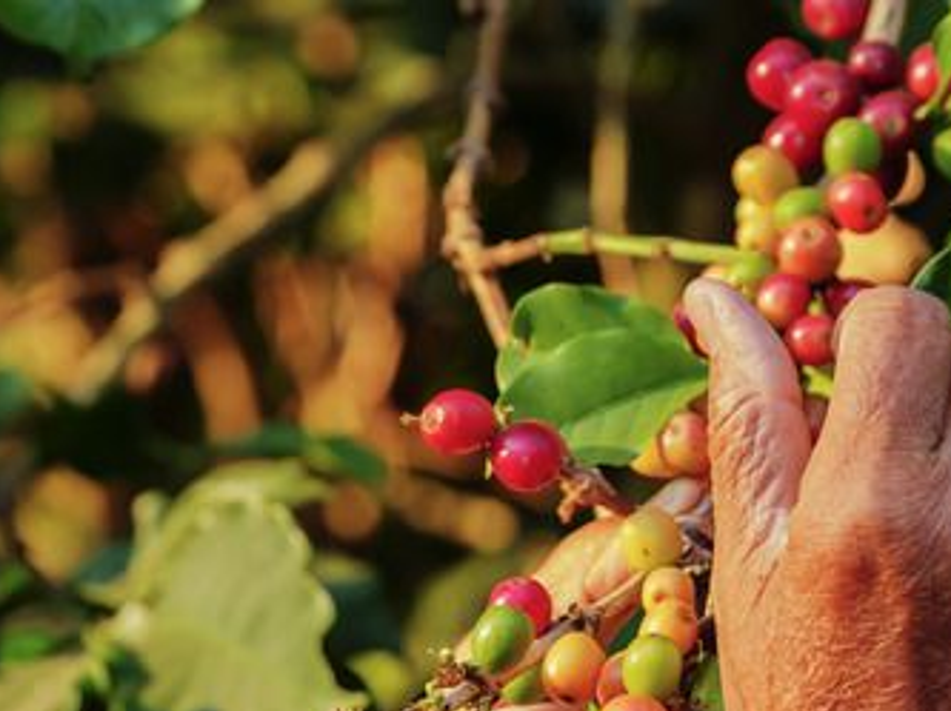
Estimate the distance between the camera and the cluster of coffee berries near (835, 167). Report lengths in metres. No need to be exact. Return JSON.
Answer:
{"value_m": 0.62}
